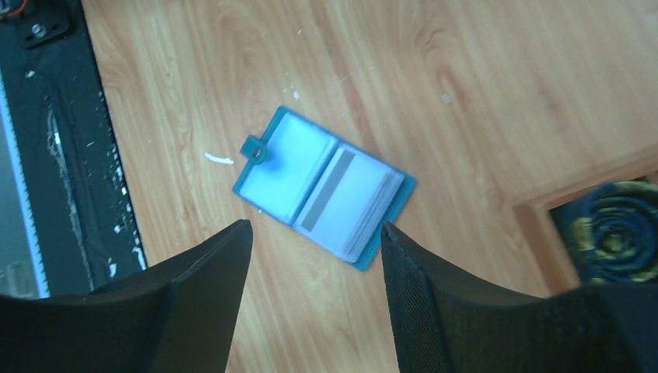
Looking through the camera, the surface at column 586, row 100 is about 31.3 centimeters away.
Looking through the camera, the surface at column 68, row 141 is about 38.4 centimeters away.
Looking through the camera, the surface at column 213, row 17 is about 37.5 centimeters away.
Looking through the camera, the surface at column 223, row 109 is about 36.3 centimeters away.
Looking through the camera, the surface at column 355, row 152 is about 32.2 centimeters away.
